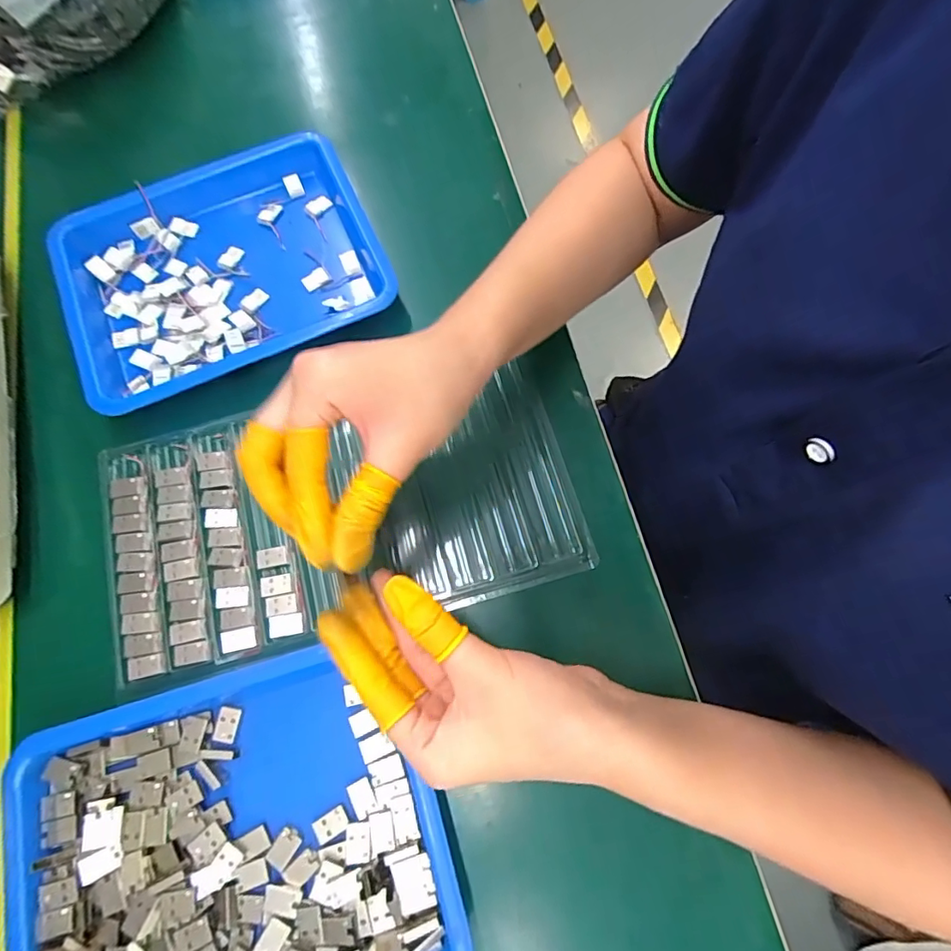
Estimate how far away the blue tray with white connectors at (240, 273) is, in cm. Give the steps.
Opposite edges: (67, 333), (366, 213)
Actual span ≈ 23.2 cm
Span in the image = sqrt((366 - 67)^2 + (333 - 213)^2) = 322 px
Focal length ≈ 520 px
Distance = focal length * actual span / span in the image = 520 * 23.2 / 322 = 37.5 cm
